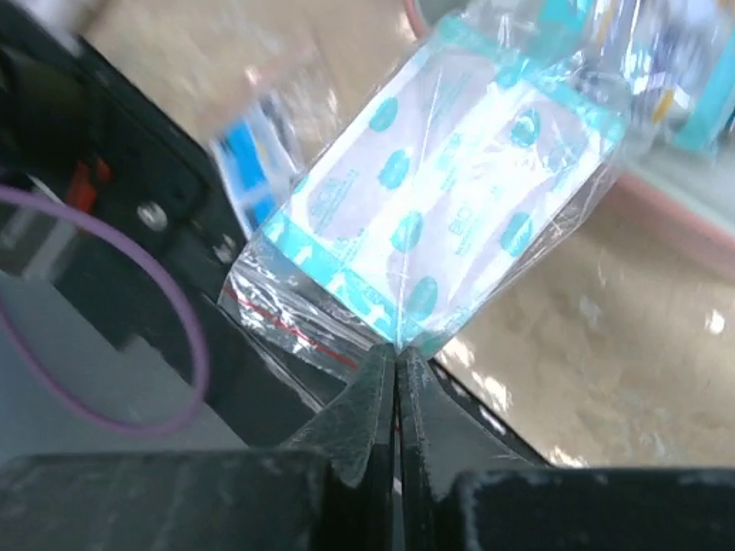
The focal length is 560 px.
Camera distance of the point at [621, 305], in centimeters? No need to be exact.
27 cm
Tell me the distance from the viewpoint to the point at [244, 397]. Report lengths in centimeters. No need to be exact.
32 cm
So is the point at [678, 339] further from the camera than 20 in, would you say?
No
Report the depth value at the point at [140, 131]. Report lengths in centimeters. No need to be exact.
34 cm
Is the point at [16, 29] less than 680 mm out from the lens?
Yes
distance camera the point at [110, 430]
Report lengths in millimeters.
351 mm
